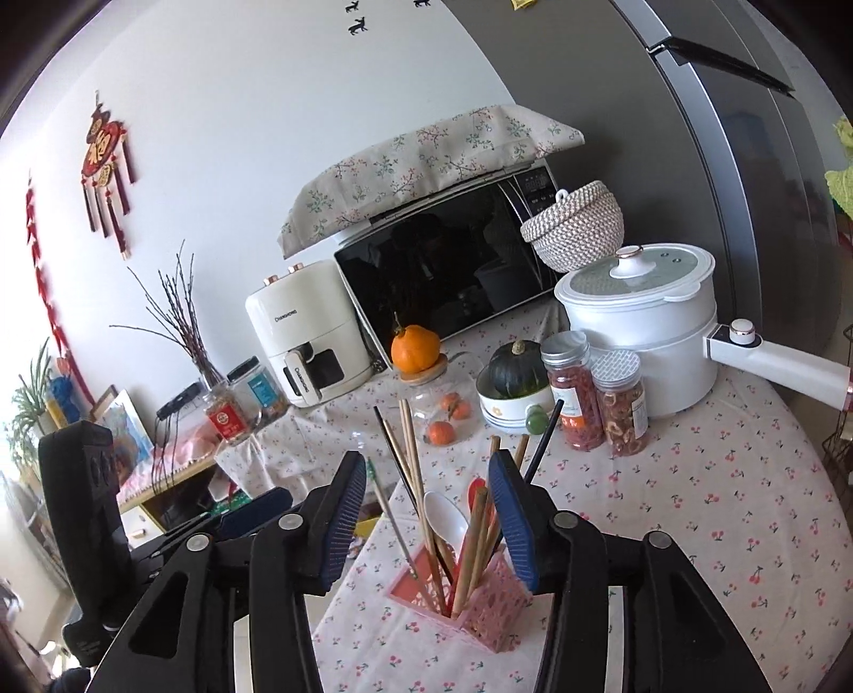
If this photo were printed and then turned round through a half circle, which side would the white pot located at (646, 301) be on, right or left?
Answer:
left
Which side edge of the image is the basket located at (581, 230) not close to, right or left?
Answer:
left
